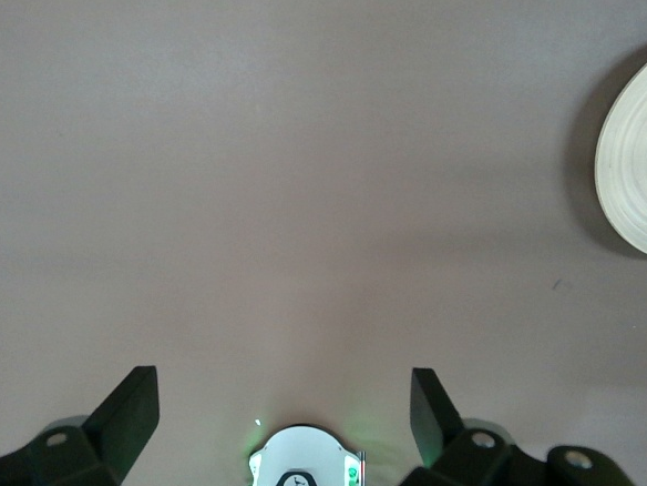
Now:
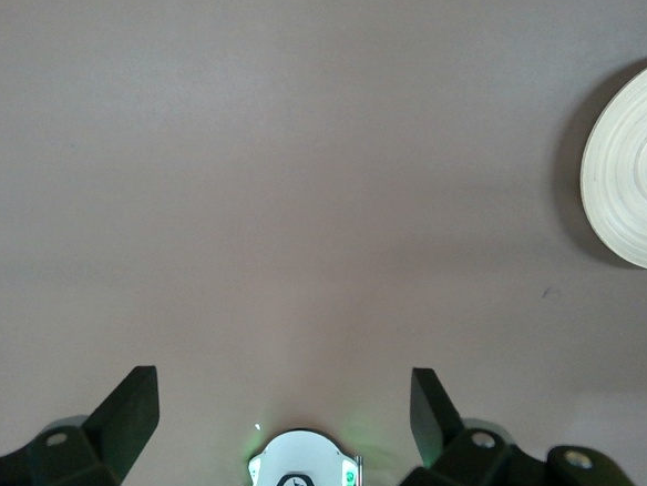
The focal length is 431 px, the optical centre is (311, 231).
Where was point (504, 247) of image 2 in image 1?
[513, 238]
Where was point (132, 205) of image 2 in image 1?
[124, 196]
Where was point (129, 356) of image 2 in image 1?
[127, 354]
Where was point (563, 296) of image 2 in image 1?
[574, 288]
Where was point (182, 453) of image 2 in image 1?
[181, 448]
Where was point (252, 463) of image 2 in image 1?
[252, 458]
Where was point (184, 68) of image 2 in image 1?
[175, 51]
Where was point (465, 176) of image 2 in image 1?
[473, 164]
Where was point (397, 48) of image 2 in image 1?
[400, 27]
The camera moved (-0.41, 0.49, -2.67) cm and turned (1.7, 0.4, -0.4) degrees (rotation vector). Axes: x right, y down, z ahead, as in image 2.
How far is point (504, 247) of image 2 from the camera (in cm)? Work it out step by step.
Same point in image 1: (513, 238)
Lens distortion: small
Corrected for the turn = (513, 238) rotated by (-1.7, -0.4, 0.4) degrees = (509, 252)
Shift in x = 509 - 504 = 5 px, too small to triangulate
Estimated depth ≈ 63.5 cm
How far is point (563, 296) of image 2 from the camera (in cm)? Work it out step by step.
Same point in image 1: (574, 288)
Lens distortion: small
Corrected for the turn = (574, 288) rotated by (-1.7, -0.4, 0.4) degrees = (571, 303)
Shift in x = 571 - 563 = 8 px, too small to triangulate
Estimated depth ≈ 64.8 cm
